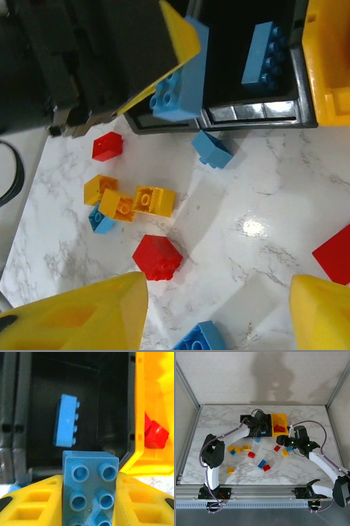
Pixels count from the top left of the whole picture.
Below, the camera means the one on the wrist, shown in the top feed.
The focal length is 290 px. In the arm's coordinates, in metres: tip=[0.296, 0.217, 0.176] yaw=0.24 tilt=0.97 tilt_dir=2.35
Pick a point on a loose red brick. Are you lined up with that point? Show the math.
Loose red brick: at (348, 253)
Going straight down, the gripper lands at: (346, 286)
Gap right in the image ≈ 0.009 m
Gap up in the image ≈ 0.023 m
Image right, in the arm's axes = (cos(yaw), sin(yaw)) = (cos(0.24), sin(0.24)) = (0.971, 0.238)
Image up, in the arm's axes = (-sin(yaw), cos(yaw)) = (-0.238, 0.971)
Move = gap right · image right + gap up · image up = 0.009 · (0.971, 0.238) + 0.023 · (-0.238, 0.971) = (0.003, 0.024) m
Goal = tip + move = (0.296, 0.217) + (0.003, 0.024) = (0.299, 0.241) m
Distance to move = √(0.003² + 0.024²) = 0.024 m
Lined up (within 0.02 m)? 0.024 ≥ 0.02, so no
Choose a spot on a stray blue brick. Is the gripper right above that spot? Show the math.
Stray blue brick: at (212, 149)
Going straight down, the gripper lands at: (346, 286)
Gap right in the image ≈ -0.099 m
Gap up in the image ≈ 0.126 m
Image right, in the arm's axes = (cos(yaw), sin(yaw)) = (cos(0.24), sin(0.24)) = (0.971, 0.238)
Image up, in the arm's axes = (-sin(yaw), cos(yaw)) = (-0.238, 0.971)
Move = gap right · image right + gap up · image up = -0.099 · (0.971, 0.238) + 0.126 · (-0.238, 0.971) = (-0.126, 0.099) m
Goal = tip + move = (0.296, 0.217) + (-0.126, 0.099) = (0.170, 0.316) m
Distance to move = √((-0.126)² + 0.099²) = 0.160 m
Lined up (within 0.02 m)? 0.160 ≥ 0.02, so no
